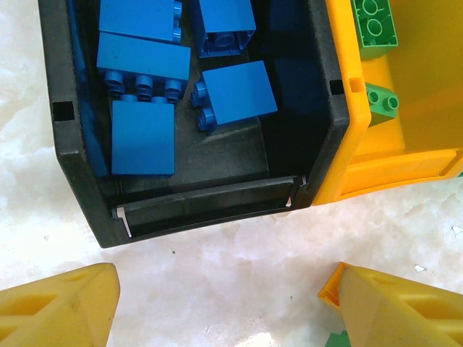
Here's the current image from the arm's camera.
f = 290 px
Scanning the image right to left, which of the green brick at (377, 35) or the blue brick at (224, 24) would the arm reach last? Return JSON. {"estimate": "the blue brick"}
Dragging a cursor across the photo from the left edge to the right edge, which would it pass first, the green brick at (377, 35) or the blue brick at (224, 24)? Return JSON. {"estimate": "the blue brick"}
